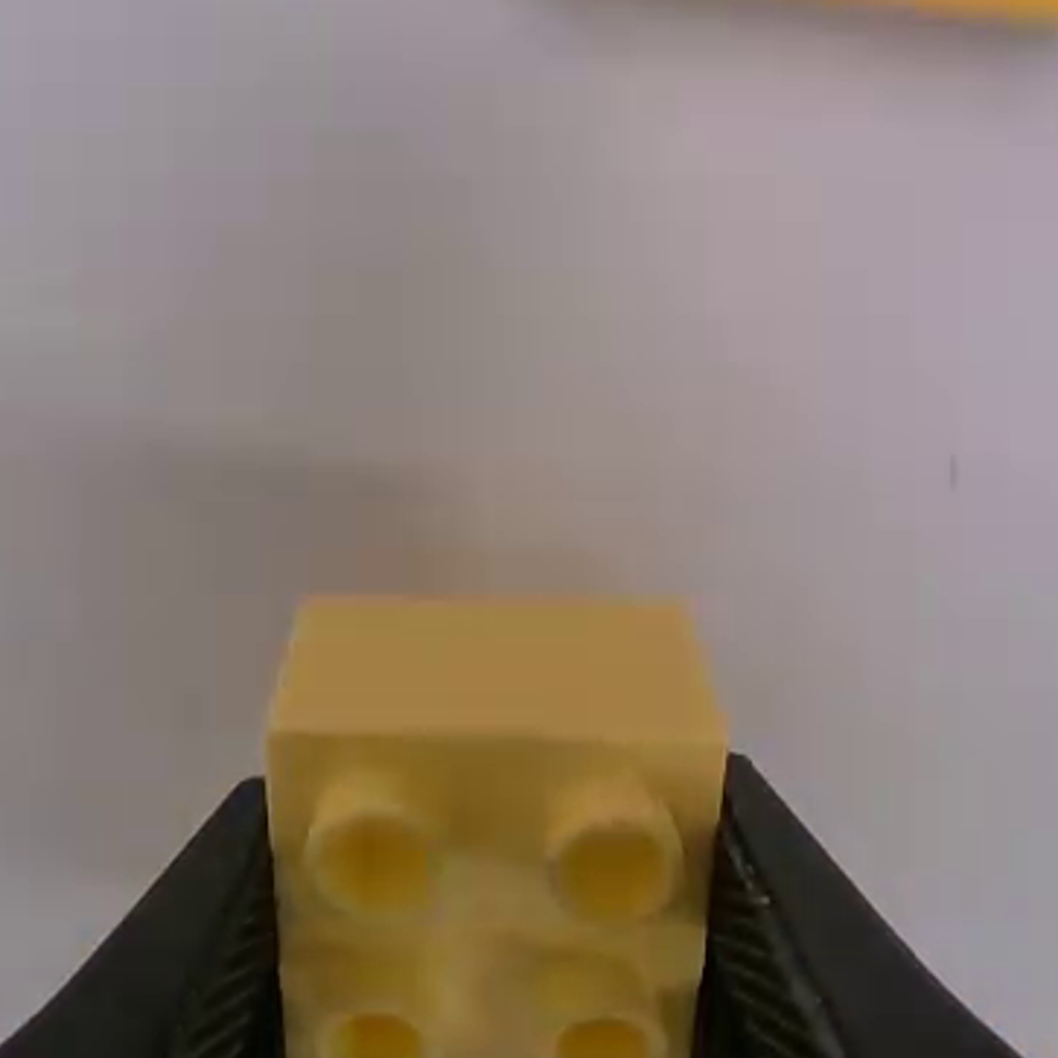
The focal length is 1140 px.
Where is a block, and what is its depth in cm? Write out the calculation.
Location: (496, 770)
Edge pixels: (275, 852), (709, 852)
Apparent size = 709 - 275 = 434 px
Physical size ≈ 3.0 cm
Depth = focal length · physical size / apparent size = 1140 · 3.0 / 434 = 7.9 cm
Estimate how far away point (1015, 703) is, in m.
0.123
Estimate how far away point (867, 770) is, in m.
0.125
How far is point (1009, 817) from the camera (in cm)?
12.7
